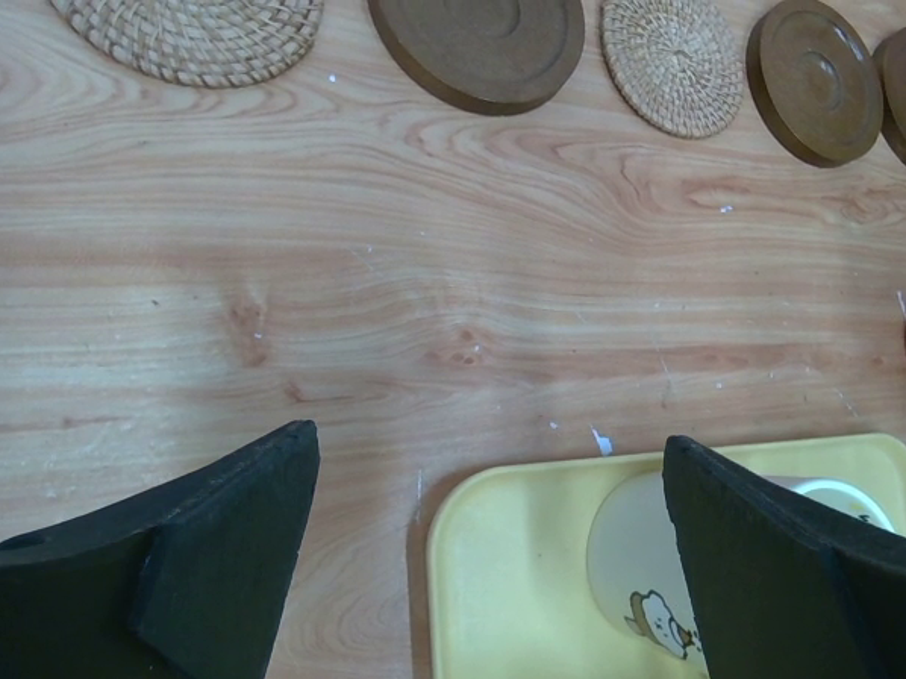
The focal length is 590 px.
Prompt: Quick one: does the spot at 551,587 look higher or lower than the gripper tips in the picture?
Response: Lower.

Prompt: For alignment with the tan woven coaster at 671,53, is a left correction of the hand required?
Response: No.

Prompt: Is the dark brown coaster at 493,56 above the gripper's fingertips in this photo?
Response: Yes.

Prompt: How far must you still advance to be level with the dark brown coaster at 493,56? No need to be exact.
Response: 21 cm.

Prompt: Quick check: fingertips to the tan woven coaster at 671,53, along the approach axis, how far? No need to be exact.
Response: 27 cm.

